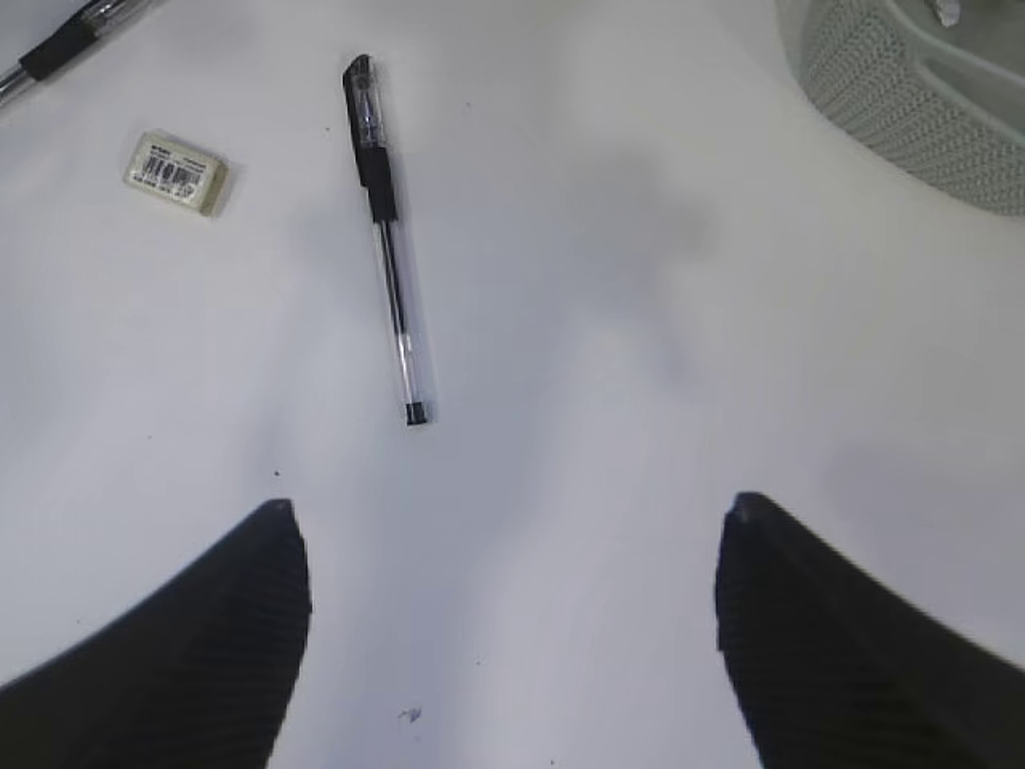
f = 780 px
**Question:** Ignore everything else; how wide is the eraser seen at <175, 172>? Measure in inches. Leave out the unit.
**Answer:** 0.9

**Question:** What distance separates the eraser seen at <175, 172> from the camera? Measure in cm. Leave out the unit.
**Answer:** 31.3

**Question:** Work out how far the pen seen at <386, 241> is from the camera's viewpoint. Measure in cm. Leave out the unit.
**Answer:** 31.9

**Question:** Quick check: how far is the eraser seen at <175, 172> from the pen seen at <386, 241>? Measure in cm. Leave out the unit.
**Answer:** 8.7

